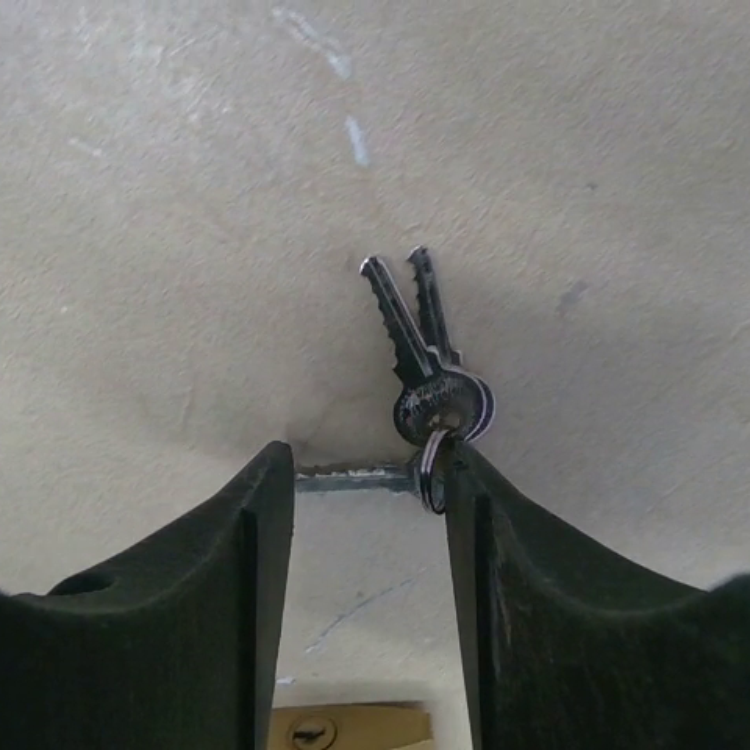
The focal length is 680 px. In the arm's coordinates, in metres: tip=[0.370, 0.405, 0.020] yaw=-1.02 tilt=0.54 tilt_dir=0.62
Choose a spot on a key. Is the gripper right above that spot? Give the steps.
Key: at (444, 394)
Going straight down, the gripper lands at: (370, 446)
Offset right in the picture ≈ 0.016 m
Offset up in the picture ≈ 0.014 m
Picture right, in the arm's axes = (cos(yaw), sin(yaw)) = (cos(-1.02), sin(-1.02)) = (0.523, -0.852)
Picture up, in the arm's axes = (-sin(yaw), cos(yaw)) = (0.852, 0.523)
Move = offset right · picture right + offset up · picture up = 0.016 · (0.523, -0.852) + 0.014 · (0.852, 0.523) = (0.020, -0.006) m
Target = tip + move = (0.370, 0.405) + (0.020, -0.006) = (0.390, 0.399) m
Length of the move = √(0.020² + (-0.006)²) = 0.021 m
Lined up (within 0.02 m)? 0.021 ≥ 0.02, so no
